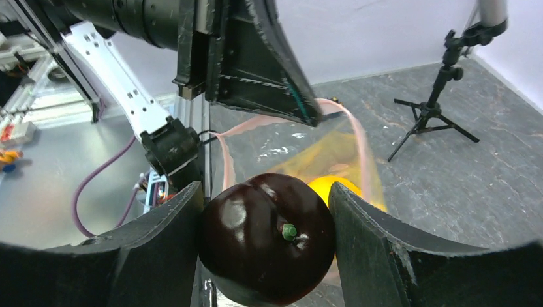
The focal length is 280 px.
point x=519, y=95/point x=214, y=255 farther from lens ... Point x=519, y=95
excess range of point x=357, y=40 relative to point x=293, y=229 ... 24 inches
point x=286, y=186 z distance from camera ... 5 inches
sensor-to-point x=187, y=287 distance ... 4 inches
camera-to-point x=180, y=286 distance ... 4 inches
